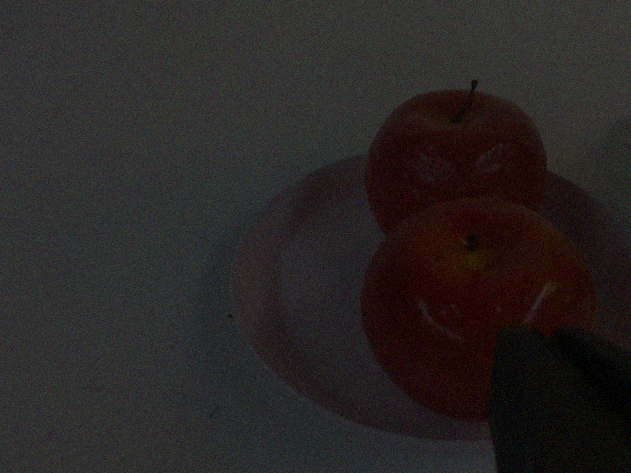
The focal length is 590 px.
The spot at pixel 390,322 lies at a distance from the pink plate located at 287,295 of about 0.09 metres.
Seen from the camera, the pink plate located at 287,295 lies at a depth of 0.29 metres.
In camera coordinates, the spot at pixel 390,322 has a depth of 0.21 metres.
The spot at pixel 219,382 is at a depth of 0.26 metres.
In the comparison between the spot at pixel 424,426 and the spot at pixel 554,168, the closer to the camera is the spot at pixel 424,426.
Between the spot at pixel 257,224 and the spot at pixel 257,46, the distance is 0.26 metres.
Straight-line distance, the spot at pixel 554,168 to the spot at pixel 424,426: 0.19 metres.
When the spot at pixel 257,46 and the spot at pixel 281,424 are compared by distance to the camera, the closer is the spot at pixel 281,424.
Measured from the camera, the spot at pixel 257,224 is 0.31 metres away.
